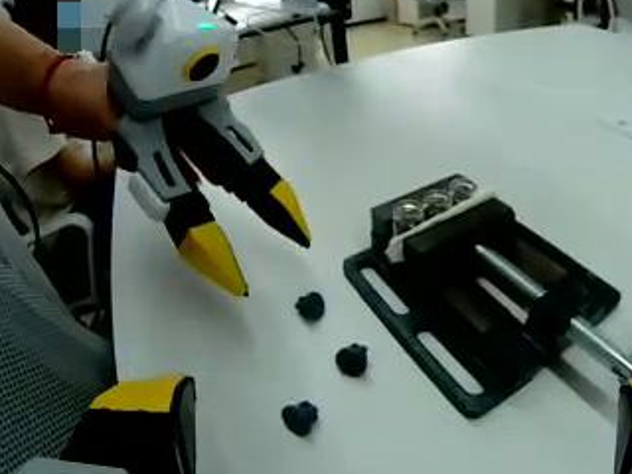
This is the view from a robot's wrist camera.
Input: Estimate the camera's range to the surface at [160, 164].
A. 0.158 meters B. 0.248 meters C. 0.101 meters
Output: B. 0.248 meters
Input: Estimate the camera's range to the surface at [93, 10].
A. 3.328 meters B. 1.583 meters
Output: A. 3.328 meters
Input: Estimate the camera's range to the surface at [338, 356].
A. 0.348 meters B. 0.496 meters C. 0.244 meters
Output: C. 0.244 meters
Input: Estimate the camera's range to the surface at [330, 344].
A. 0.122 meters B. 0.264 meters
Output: B. 0.264 meters
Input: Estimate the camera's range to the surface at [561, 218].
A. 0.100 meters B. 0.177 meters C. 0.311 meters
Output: C. 0.311 meters
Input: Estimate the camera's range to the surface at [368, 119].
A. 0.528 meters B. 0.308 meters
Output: A. 0.528 meters
